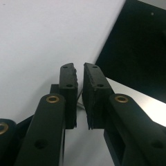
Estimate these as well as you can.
Of the surface at x=160, y=9 and the plate seen at x=158, y=45, the one in front from the camera's view is the plate seen at x=158, y=45.
Of the surface at x=75, y=151 and the surface at x=21, y=33, the one in front from the camera's view is the surface at x=75, y=151.
Of the surface at x=7, y=105 and the surface at x=112, y=103, the one in front from the camera's view is the surface at x=112, y=103.
The z-distance from the camera to the surface at x=48, y=41 is 13.5 centimetres.
From the viewpoint of this photo, the surface at x=0, y=61 is 12.0 centimetres away.
The plate seen at x=158, y=45 lies at a distance from the surface at x=75, y=151 of about 11.3 centimetres.
